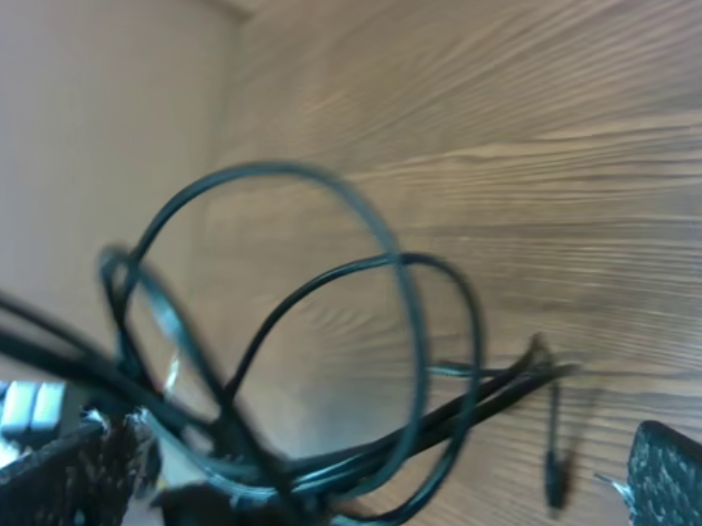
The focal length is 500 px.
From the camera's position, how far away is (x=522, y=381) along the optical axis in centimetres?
35.4

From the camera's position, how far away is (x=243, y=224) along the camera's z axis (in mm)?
841

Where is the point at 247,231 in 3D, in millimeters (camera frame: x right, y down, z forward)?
(-166, -51, 824)

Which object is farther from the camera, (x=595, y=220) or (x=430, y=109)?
(x=430, y=109)

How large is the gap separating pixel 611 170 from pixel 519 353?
5.80 inches

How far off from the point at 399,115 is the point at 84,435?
504 millimetres

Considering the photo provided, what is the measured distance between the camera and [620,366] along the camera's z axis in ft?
0.99

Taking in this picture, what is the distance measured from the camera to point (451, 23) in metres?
0.50

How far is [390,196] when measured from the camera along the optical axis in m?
0.53

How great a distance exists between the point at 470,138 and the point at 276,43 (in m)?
0.56

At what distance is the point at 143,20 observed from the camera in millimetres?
939

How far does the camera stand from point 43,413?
133.2cm

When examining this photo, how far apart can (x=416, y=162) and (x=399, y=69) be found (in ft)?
0.42

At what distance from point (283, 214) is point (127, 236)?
0.38 m

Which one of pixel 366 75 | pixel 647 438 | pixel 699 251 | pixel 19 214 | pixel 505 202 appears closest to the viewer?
pixel 647 438

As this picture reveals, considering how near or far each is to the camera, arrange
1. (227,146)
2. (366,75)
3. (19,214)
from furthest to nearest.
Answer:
(227,146) → (19,214) → (366,75)

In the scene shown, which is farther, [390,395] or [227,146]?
[227,146]

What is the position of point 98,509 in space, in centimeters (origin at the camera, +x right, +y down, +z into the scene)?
(-4.0, 4.0, 8.3)

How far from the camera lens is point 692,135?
0.29 meters

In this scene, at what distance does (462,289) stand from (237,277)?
1.609 ft

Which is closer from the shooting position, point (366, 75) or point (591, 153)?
point (591, 153)

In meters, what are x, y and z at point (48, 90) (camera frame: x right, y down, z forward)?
(-0.502, -0.287, 0.865)

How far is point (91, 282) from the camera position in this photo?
90.7 cm
